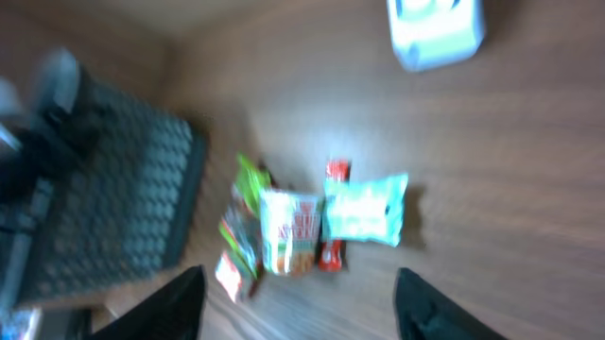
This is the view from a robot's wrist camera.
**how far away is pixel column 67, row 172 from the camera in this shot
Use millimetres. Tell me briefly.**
Estimated at 470 millimetres.

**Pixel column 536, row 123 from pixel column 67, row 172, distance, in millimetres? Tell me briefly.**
About 626 millimetres.

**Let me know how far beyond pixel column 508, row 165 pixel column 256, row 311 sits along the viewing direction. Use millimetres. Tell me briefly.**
Approximately 174 millimetres.

